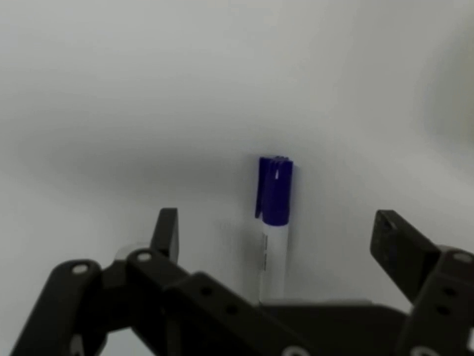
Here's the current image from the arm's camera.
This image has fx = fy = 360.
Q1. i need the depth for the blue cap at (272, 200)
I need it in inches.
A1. ~7.9 in

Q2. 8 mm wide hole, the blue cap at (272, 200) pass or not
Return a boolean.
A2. False

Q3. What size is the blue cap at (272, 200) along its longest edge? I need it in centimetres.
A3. ~3.9 cm

